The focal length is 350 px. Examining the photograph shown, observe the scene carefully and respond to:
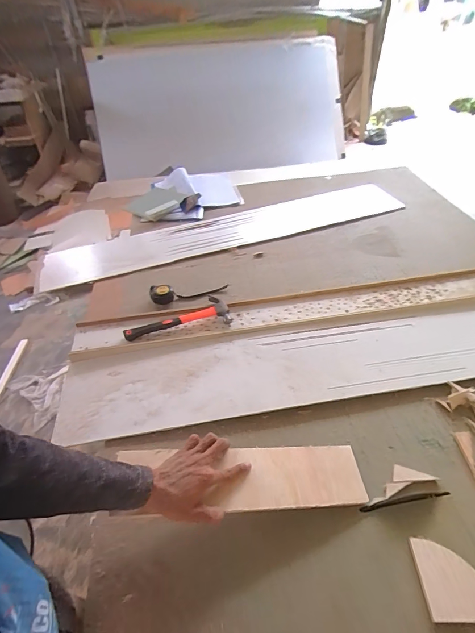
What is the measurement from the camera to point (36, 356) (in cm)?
189.0

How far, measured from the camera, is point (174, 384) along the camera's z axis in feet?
2.49

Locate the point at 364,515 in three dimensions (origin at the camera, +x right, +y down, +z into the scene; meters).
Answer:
(0.208, 0.325, 0.572)

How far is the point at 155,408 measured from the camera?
2.352ft

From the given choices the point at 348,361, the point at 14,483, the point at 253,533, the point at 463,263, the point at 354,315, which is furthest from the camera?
the point at 463,263

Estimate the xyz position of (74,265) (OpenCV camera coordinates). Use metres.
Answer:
(-0.513, -0.162, 1.100)

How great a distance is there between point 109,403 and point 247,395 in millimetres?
291

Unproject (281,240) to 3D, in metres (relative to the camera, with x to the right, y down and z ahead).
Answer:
(0.147, -0.253, 1.162)

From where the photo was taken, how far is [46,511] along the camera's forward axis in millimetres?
439

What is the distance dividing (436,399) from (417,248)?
1.802ft

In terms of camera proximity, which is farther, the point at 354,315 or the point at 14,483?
the point at 354,315

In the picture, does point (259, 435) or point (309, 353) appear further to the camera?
point (309, 353)

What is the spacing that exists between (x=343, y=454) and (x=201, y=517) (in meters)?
0.28

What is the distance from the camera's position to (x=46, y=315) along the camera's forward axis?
205.2 centimetres

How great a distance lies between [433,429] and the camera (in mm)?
670

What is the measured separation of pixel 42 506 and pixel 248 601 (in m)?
0.32

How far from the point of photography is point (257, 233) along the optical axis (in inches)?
46.50

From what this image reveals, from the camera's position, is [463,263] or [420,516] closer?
[420,516]

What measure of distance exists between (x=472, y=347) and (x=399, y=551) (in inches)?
18.80

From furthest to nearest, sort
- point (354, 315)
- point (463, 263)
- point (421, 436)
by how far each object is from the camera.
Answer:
point (463, 263), point (354, 315), point (421, 436)

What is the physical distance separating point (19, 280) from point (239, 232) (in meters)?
1.73

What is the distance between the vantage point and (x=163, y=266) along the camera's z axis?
1.08 metres

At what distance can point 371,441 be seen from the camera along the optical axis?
662 mm
